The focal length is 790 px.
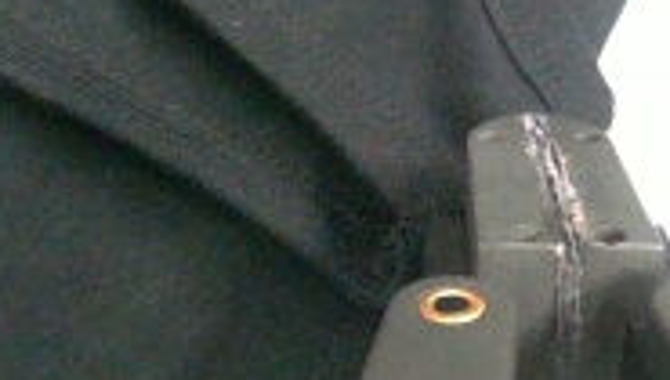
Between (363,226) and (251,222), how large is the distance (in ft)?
0.064

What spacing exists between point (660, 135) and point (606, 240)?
8.3 centimetres

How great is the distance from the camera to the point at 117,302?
0.416ft

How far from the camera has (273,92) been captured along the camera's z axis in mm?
141

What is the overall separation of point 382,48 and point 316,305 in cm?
5.0

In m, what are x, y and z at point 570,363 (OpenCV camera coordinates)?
(0.025, 0.019, 0.083)

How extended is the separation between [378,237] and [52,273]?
0.049m

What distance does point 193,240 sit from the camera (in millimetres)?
131

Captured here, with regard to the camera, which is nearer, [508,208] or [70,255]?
[508,208]

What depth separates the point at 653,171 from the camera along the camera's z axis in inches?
5.96

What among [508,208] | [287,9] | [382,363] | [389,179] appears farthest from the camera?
[287,9]

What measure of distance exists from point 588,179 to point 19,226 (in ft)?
0.282

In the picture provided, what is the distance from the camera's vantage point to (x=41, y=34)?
0.140m

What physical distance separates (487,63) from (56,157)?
0.253ft

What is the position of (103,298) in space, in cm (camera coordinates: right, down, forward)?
(-3.4, 1.6, 12.7)

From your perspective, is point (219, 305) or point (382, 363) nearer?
point (382, 363)

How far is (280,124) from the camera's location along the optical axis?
0.458ft

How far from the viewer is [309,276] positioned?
0.132m

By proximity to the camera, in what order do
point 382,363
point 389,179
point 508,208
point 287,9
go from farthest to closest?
point 287,9 → point 389,179 → point 508,208 → point 382,363

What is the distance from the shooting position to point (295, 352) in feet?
0.414

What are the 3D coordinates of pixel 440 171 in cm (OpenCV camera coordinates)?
(1.7, -0.3, 12.7)

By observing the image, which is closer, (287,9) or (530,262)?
(530,262)

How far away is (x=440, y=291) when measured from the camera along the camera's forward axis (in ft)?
0.250
